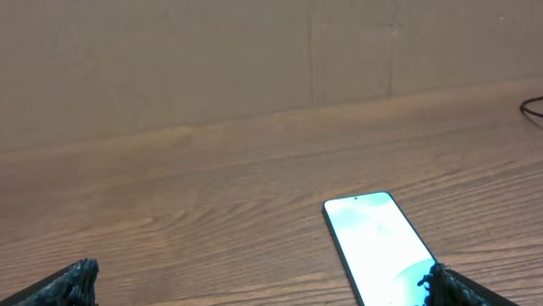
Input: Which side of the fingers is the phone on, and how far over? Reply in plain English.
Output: I'd say 0.105 m to the right.
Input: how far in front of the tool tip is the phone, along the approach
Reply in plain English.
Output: Estimated 0.166 m.
